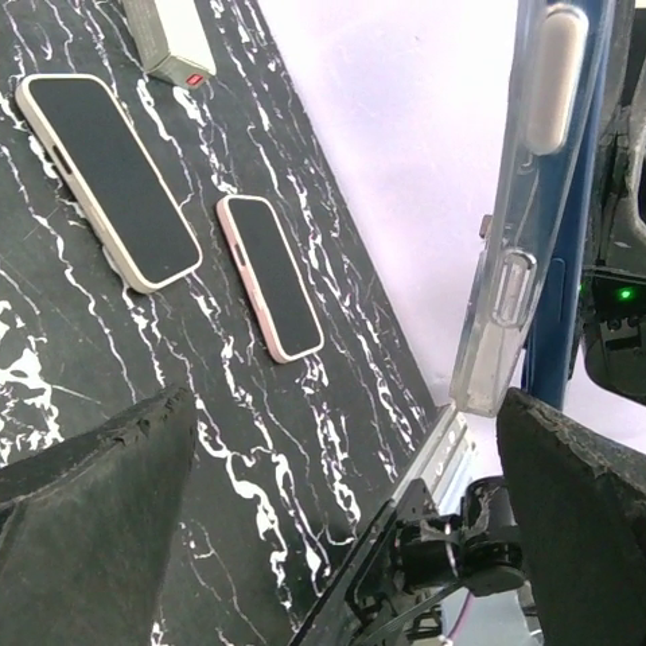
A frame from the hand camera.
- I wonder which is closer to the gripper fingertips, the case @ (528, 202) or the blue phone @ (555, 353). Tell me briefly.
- The blue phone sits closer.
